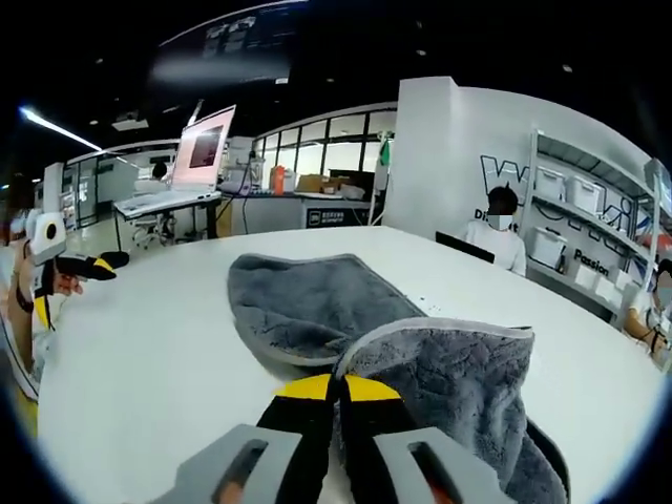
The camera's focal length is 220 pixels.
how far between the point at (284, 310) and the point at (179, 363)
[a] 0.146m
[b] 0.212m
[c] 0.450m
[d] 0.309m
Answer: a
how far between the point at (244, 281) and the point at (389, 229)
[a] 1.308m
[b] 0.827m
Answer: b
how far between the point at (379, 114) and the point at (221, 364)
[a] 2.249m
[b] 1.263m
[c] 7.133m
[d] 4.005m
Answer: d
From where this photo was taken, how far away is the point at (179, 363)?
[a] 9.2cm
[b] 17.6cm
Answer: b
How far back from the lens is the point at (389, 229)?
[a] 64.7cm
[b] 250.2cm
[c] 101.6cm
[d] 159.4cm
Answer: c
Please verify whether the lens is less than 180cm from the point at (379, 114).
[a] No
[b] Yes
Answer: a
